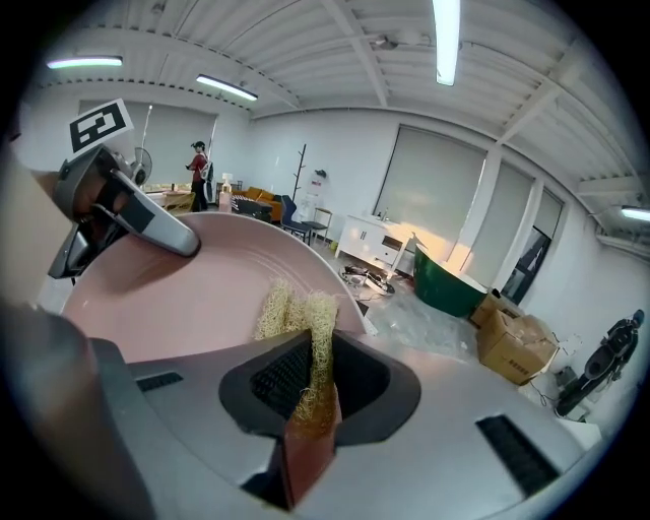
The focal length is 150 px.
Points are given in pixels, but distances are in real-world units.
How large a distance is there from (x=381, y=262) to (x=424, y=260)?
608 millimetres

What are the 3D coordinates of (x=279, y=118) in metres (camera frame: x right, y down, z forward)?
(-1.098, -3.401, 2.916)

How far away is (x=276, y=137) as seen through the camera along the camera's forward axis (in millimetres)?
3092

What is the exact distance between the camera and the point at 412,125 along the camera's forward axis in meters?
1.891

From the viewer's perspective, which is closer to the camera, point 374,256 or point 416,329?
point 416,329

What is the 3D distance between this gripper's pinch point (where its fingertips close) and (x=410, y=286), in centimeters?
255.9

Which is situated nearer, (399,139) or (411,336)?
(411,336)

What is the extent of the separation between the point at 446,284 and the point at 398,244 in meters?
0.838

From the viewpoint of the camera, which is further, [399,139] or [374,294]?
[399,139]

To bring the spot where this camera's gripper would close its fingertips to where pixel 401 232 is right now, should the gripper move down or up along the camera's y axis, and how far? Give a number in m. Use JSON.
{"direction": "up", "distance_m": 0.414}

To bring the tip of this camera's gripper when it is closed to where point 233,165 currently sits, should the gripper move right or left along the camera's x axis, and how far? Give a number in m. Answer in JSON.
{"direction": "left", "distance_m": 2.614}

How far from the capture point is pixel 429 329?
142.3 centimetres

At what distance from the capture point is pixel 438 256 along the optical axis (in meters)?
2.274

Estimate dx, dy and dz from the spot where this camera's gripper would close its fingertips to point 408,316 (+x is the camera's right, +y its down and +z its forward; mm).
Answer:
(970, 628, 1460)

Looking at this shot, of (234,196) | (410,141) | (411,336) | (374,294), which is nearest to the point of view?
(411,336)

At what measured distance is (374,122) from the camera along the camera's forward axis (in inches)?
84.11

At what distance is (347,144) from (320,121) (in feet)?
2.866

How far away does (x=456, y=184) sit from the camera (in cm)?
187.1

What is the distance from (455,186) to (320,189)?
242.1 centimetres

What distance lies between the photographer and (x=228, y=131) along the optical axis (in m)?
3.048

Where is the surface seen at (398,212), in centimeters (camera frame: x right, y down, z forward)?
(127.7, -76.5, 244.7)

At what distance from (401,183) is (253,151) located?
3899 mm

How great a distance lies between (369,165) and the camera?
2.403 m

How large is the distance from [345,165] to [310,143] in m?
0.971

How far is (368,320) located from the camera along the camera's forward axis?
1.381m

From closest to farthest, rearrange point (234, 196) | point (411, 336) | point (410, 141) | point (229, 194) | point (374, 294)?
point (229, 194), point (411, 336), point (374, 294), point (410, 141), point (234, 196)

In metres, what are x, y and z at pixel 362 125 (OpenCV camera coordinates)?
(0.679, -2.393, 2.241)
